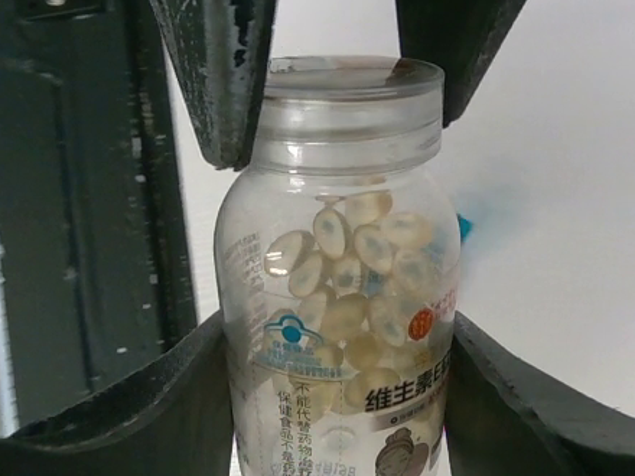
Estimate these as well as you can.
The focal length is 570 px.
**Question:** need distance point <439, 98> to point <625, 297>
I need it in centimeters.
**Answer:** roughly 36.1 cm

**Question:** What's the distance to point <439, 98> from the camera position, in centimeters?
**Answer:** roughly 10.2 cm

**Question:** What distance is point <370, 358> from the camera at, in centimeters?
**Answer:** roughly 10.3 cm

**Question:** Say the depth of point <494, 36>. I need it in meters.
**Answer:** roughly 0.098 m

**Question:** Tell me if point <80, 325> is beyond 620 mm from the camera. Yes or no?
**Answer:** no

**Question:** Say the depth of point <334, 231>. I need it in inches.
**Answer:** roughly 3.8 in

